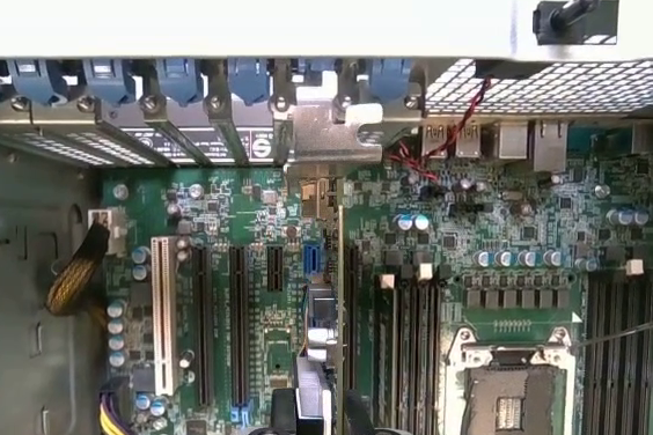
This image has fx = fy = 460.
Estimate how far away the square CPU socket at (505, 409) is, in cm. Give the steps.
True size: about 5.0 cm
Endpoints: (466, 408), (550, 412)
Size in the image = sqrt((550 - 466)^2 + (412 - 408)^2) = 84 px
Distance from the camera = focal length * true size / size in the image = 460 * 5.0 / 84 = 27.4 cm
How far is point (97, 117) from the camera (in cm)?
14.2
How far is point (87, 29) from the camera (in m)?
0.098
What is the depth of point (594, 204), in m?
0.255
